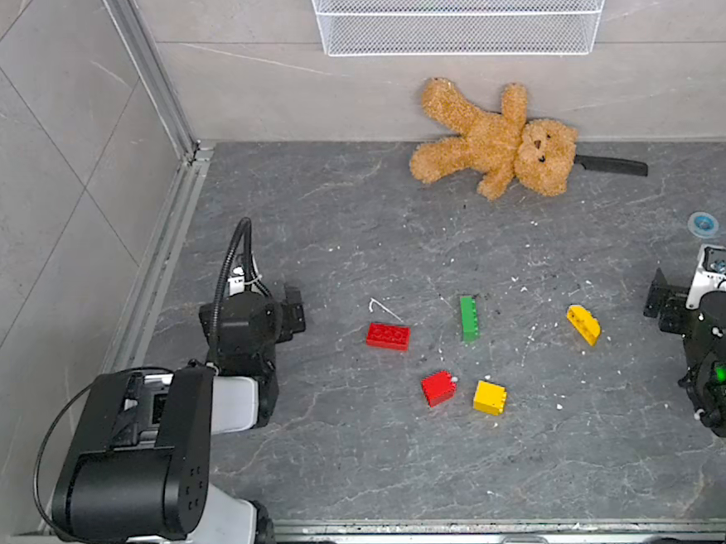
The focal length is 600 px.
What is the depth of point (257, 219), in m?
1.12
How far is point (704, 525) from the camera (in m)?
0.81
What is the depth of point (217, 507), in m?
0.58
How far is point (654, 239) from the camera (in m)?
1.08
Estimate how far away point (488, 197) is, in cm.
113.2
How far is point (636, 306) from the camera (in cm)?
99.7
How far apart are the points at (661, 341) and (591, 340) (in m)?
0.11
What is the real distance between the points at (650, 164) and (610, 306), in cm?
34.6
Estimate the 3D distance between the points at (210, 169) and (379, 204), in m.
0.36
